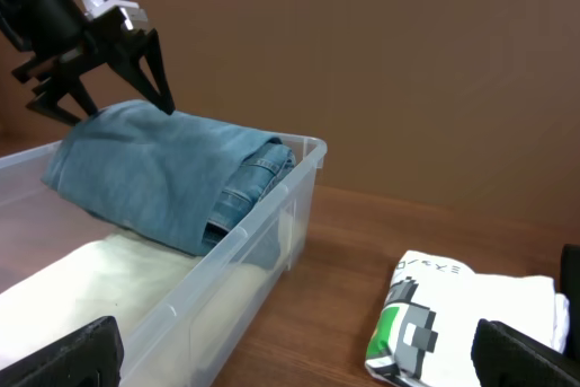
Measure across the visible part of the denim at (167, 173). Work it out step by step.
Actual size ≈ 12.8 cm
Opposite edges: (144, 235), (190, 115)
Size in pixels = √((190 − 144)² + (235 − 115)²) = 129 px
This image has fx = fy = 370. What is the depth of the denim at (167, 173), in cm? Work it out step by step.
Distance = focal length × actual size ÷ size in pixels = 370 × 12.8 ÷ 129 = 36.7 cm
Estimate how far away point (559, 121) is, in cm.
50.1
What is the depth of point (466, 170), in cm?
57.1
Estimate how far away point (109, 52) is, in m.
0.304
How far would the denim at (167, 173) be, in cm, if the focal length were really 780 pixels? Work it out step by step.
Distance = focal length × actual size ÷ size in pixels = 780 × 12.8 ÷ 129 = 77.4 cm
